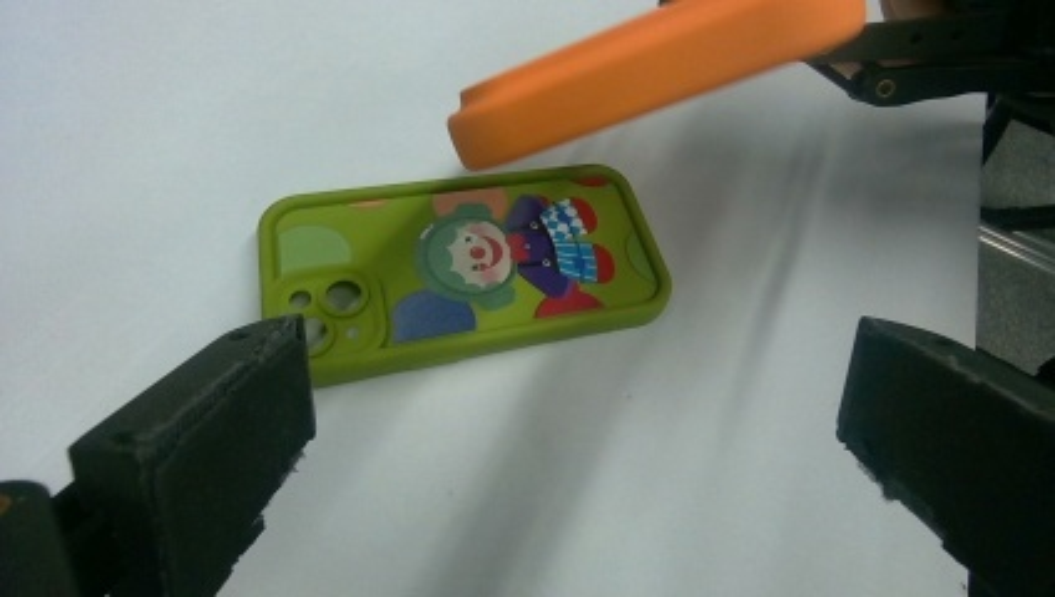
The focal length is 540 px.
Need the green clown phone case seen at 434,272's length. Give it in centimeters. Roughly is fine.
15 cm, roughly.
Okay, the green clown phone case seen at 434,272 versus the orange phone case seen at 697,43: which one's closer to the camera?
The orange phone case is nearer.
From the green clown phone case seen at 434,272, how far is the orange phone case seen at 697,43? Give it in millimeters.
approx 136 mm
